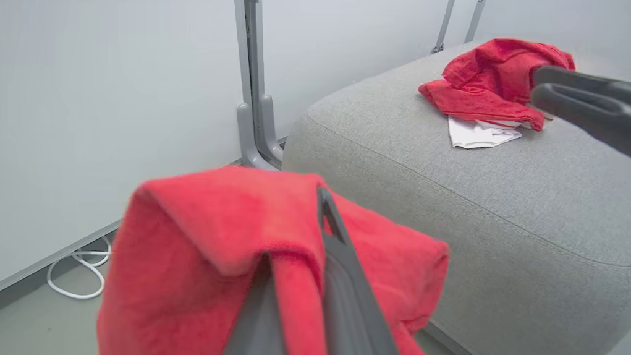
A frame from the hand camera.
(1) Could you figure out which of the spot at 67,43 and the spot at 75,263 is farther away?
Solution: spot at 75,263
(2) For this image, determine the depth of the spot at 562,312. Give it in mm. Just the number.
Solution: 325
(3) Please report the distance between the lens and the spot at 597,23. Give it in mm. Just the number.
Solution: 980
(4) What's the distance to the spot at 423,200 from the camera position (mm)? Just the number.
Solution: 410
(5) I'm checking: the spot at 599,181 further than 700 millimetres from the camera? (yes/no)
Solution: no
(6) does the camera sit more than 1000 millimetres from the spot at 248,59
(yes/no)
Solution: no
